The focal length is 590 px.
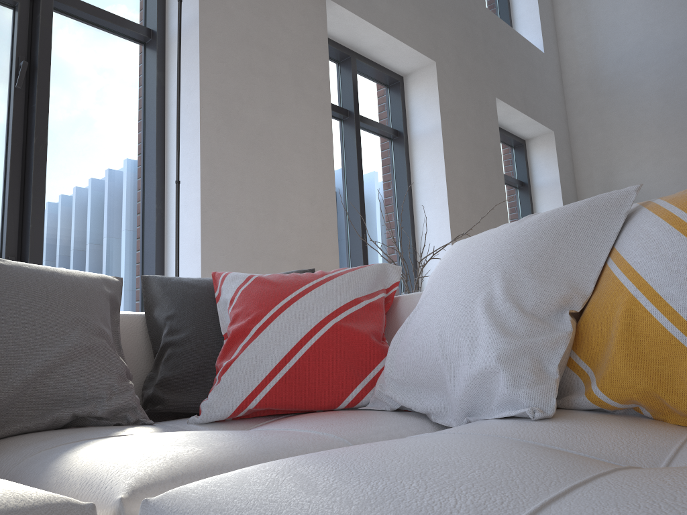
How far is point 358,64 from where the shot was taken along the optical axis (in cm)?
482

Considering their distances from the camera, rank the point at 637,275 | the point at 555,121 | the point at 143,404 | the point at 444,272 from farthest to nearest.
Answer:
the point at 555,121, the point at 143,404, the point at 444,272, the point at 637,275

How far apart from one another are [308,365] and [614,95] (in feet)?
21.3

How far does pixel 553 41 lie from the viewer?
7063 millimetres

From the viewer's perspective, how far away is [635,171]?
6.42 metres

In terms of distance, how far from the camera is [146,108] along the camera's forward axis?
3.38 meters

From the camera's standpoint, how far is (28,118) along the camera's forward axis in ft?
9.40

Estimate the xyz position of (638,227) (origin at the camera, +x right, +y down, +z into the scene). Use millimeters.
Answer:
(497, -50, 1003)

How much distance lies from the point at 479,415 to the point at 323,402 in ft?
1.32

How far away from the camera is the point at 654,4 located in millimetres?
6452

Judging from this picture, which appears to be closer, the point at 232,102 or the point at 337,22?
the point at 232,102

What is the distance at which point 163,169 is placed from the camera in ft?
10.7

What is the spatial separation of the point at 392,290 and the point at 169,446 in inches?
34.5

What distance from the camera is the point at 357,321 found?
142 cm

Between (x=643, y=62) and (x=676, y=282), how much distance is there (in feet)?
21.8

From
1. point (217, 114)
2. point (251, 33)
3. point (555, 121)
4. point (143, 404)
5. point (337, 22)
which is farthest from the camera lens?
point (555, 121)

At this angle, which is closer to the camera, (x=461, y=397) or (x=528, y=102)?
(x=461, y=397)

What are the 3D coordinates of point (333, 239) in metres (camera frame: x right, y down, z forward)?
(-0.06, -0.11, 3.68)

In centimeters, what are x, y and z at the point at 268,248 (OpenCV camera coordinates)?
(-41, -5, 328)

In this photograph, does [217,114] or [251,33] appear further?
[251,33]

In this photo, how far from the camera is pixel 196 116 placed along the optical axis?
10.2ft

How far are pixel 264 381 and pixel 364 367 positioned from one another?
0.23 m

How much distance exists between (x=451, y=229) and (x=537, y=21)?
11.8 feet
